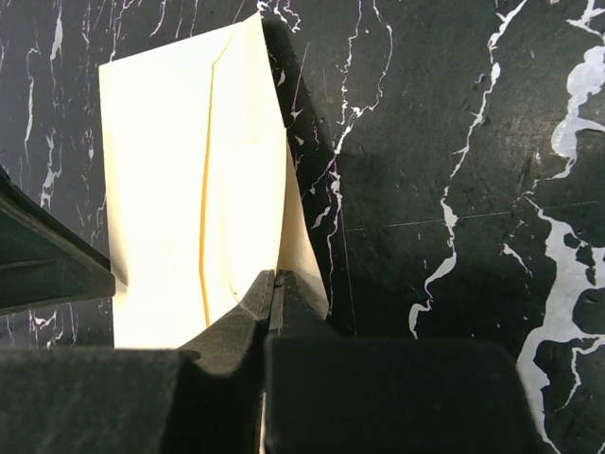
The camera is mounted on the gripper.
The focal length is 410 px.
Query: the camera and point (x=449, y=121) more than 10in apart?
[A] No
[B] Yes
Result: [A] No
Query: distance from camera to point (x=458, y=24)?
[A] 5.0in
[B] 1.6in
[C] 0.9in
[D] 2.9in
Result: [A] 5.0in
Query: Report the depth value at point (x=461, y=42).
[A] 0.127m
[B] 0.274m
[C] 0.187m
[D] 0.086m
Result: [A] 0.127m
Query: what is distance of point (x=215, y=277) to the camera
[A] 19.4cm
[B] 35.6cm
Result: [A] 19.4cm
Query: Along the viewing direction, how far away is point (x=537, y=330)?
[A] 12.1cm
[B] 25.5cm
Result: [A] 12.1cm
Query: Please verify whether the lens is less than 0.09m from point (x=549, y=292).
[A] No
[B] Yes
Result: [A] No
